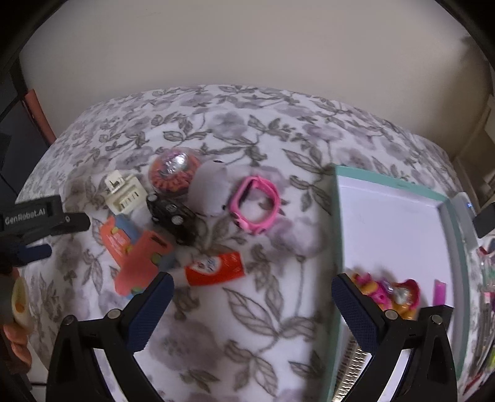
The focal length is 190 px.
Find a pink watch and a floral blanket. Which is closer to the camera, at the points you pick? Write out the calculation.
Pink watch: pixel (251, 182), depth ≈ 21.0 cm
Floral blanket: pixel (250, 338), depth ≈ 14.4 cm
Depths: 14.4 < 21.0
Closer to the camera: floral blanket
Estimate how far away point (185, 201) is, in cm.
21.1
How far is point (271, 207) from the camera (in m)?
0.208
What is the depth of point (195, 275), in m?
0.154
